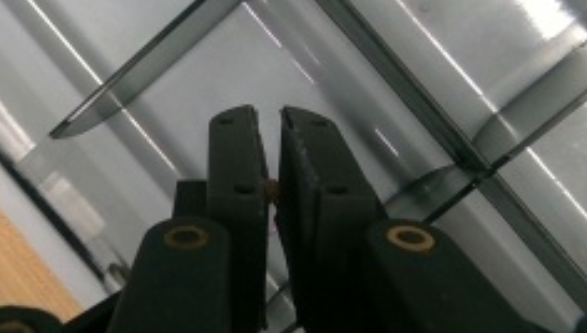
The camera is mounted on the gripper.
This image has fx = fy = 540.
[request] distance from camera to the spot at pixel (307, 130)? No need to be exact.
[reply] 9 cm.
[request] Which one is closer up, the spot at pixel (105, 36) or the spot at pixel (225, 130)?
[reply] The spot at pixel (225, 130).
[request] Give me the range from the camera to the spot at pixel (493, 41). No need to be exact.
[reply] 12 cm.
[request] The spot at pixel (53, 16) is how far from the camera? No need to be exact.
[reply] 12 cm.
[request] the camera and the spot at pixel (327, 80) less than 6.4 cm apart?
[reply] Nope.
[request] For this image, determine the depth of the spot at pixel (222, 98). No need to be exact.
[reply] 12 cm.
[request] I'd like to know the distance between the spot at pixel (493, 41) and the spot at pixel (307, 130). No need to be exact.
[reply] 6 cm.
